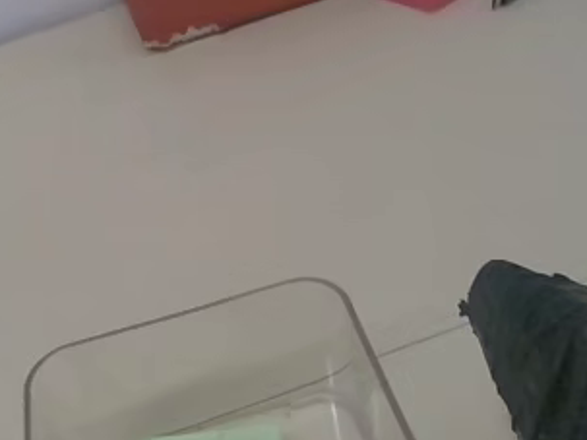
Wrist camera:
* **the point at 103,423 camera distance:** 25.6cm
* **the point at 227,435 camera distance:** 23.9cm
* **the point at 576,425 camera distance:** 8.2cm
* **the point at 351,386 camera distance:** 26.4cm
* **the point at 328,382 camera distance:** 26.7cm
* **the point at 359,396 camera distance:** 26.1cm
